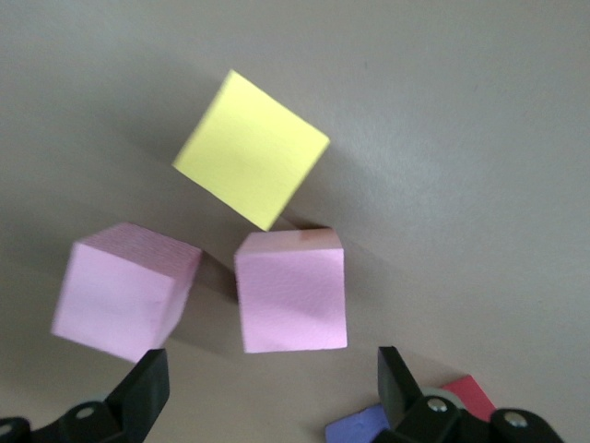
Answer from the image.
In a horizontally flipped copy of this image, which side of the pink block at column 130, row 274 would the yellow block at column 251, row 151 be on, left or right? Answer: left
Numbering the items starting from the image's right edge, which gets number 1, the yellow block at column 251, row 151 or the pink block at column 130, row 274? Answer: the yellow block
